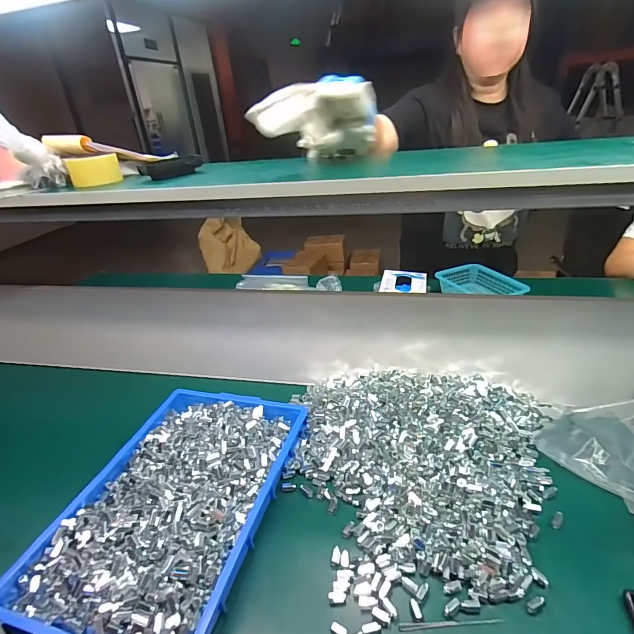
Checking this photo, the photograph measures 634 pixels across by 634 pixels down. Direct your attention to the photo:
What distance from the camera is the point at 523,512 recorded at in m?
0.553

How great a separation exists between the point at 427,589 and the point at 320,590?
0.133m

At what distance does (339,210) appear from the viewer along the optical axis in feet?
1.847

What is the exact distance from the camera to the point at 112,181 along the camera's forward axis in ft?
2.320

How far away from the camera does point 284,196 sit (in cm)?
57.2

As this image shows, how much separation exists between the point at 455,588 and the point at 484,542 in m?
0.067

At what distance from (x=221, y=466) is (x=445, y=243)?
2.904ft

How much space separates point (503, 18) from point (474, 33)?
62 millimetres

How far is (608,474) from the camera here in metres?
0.598

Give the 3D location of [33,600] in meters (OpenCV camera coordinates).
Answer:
(-0.350, 0.350, 0.488)

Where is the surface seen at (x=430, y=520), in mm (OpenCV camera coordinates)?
(156, 278, 540)

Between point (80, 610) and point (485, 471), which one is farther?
point (485, 471)

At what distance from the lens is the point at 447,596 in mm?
476

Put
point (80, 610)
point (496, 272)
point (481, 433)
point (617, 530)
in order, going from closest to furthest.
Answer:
point (80, 610), point (617, 530), point (481, 433), point (496, 272)

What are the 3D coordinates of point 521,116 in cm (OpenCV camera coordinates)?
(53.0, -51.8, 102.3)

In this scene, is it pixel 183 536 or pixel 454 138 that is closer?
pixel 183 536

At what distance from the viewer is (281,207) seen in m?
0.581

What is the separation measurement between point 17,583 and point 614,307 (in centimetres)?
99.8

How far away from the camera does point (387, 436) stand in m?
0.668

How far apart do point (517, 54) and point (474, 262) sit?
517 mm

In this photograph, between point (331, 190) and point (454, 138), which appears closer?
point (331, 190)

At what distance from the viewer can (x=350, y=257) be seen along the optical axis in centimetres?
279.9

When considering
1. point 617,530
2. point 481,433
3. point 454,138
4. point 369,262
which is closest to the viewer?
point 617,530
